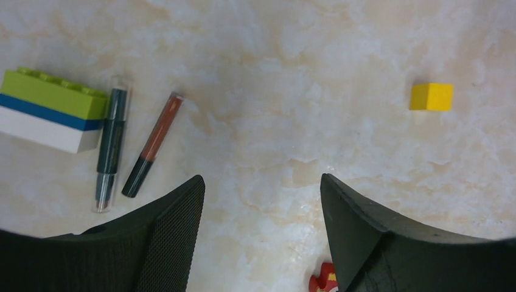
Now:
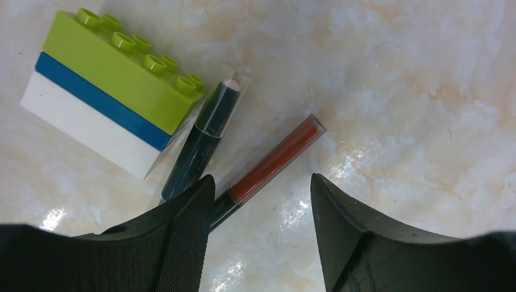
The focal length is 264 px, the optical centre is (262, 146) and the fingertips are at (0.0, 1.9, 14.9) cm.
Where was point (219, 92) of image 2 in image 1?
[113, 94]
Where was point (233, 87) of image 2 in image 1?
[121, 88]
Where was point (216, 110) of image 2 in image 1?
[117, 106]
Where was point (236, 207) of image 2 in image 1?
[148, 164]
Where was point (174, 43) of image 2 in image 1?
[82, 76]
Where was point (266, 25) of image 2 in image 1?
[131, 51]
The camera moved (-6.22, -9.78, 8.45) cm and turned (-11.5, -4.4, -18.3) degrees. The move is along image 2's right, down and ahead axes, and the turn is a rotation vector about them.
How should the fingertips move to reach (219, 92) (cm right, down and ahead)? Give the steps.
Same point in image 1: (113, 94)
Lens distortion: small
Corrected for the turn = (113, 94) rotated by (11.5, 4.4, 18.3) degrees = (161, -4)
Parallax in y = -4 - 92 = -96 px
Pixels from centre = -4 - 146 = -150 px
Depth = (focal length · move down - pixels from centre · move ahead) / parallax = (264 · (-9.78) - (-150) · 8.45) / (-96) = (-2581.92 - (-1267.5)) / (-96) = -1314.42 / (-96) = 13.7 cm
Right of the camera = (x - centre x) · depth / focal length = (219 - 262) · 13.7 / 264 = -2.2 cm
Down from the camera = (y - centre y) · depth / focal length = (92 - 146) · 13.7 / 264 = -2.8 cm
Offset = (right, down, depth) - fingertips = (-2.2, -2.8, 13.7) - (0.0, 1.9, 14.9) = (-2.2, -4.7, -1.2) cm
Is that point where the fingertips would close? no
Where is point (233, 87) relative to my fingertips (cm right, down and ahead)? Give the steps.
Same point in image 1: (121, 88)
Lens distortion: small
Corrected for the turn = (121, 88) rotated by (11.5, 4.4, 18.3) degrees = (170, -8)
Parallax in y = -8 - 87 = -95 px
Pixels from centre = -8 - 146 = -154 px
Depth = (focal length · move down - pixels from centre · move ahead) / parallax = (264 · (-9.78) - (-154) · 8.45) / (-95) = (-2581.92 - (-1301.3)) / (-95) = -1280.62 / (-95) = 13.5 cm
Right of the camera = (x - centre x) · depth / focal length = (233 - 262) · 13.5 / 264 = -1.5 cm
Down from the camera = (y - centre y) · depth / focal length = (87 - 146) · 13.5 / 264 = -3.0 cm
Offset = (right, down, depth) - fingertips = (-1.5, -3.0, 13.5) - (0.0, 1.9, 14.9) = (-1.5, -4.9, -1.4) cm
Is that point where the fingertips would close? no
